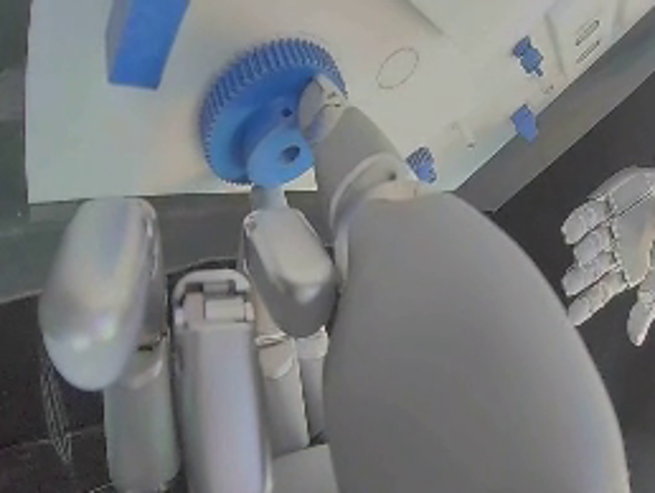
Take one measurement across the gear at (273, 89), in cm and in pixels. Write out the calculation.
Actual span: about 5.5 cm
Edges: (238, 183), (293, 38)
Span in pixels = sqrt((293 - 238)^2 + (183 - 38)^2) = 155 px
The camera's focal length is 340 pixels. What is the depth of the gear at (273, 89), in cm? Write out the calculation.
Depth = focal length * actual span / span in pixels = 340 * 5.5 / 155 = 12.1 cm
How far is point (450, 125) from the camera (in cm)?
24.8
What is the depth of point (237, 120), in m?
0.11
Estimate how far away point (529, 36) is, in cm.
19.1
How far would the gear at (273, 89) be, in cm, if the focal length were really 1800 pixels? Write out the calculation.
Depth = focal length * actual span / span in pixels = 1800 * 5.5 / 155 = 63.9 cm
